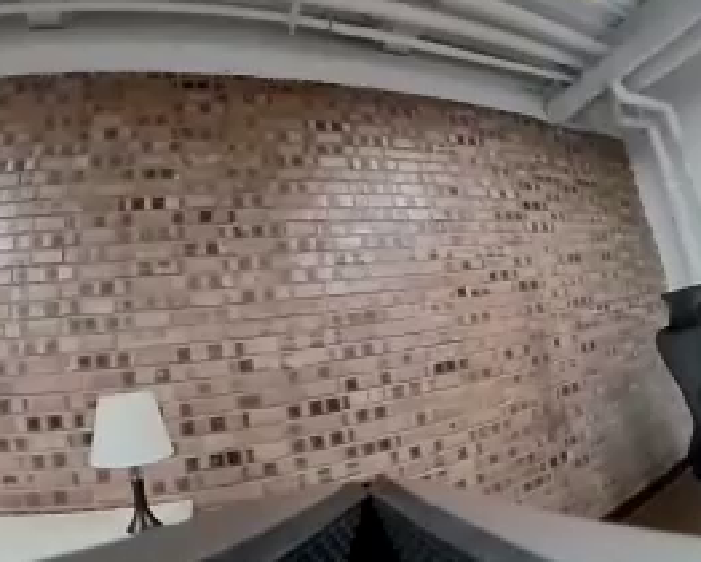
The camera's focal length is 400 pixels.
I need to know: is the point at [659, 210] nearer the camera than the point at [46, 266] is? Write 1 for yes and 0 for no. 0
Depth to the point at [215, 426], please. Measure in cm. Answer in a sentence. That's 118.8 centimeters.
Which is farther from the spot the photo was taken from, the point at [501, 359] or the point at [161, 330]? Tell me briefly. Looks like the point at [501, 359].
